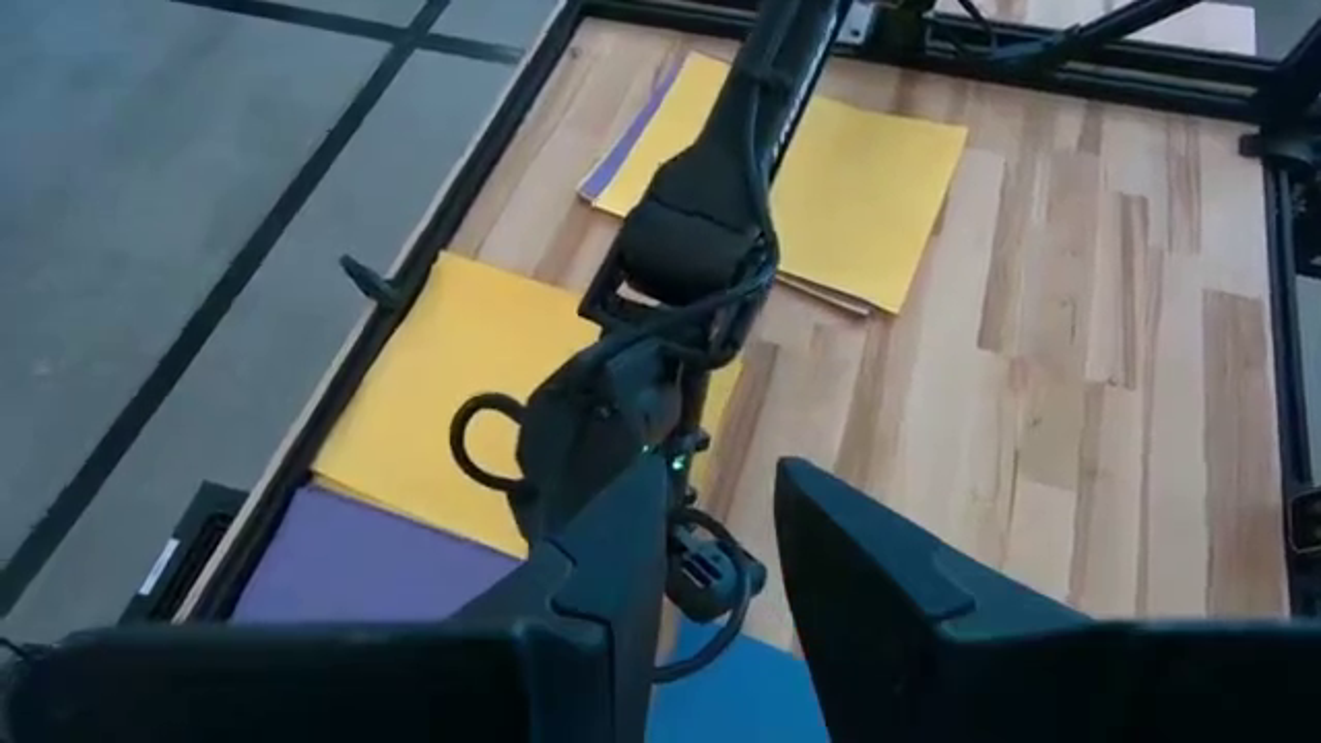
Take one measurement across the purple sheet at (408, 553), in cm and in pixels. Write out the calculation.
Real size ≈ 18.2 cm
Edges: (264, 555), (495, 552)
Apparent size = √((495 - 264)² + (555 - 552)²) = 231 px
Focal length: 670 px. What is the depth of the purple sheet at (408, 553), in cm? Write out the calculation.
Depth = focal length · real size / apparent size = 670 · 18.2 / 231 = 52.8 cm
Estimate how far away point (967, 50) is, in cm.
71.8
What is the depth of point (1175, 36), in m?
0.731
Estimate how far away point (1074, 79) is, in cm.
69.5
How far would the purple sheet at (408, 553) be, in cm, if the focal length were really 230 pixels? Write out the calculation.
Depth = focal length · real size / apparent size = 230 · 18.2 / 231 = 18.1 cm
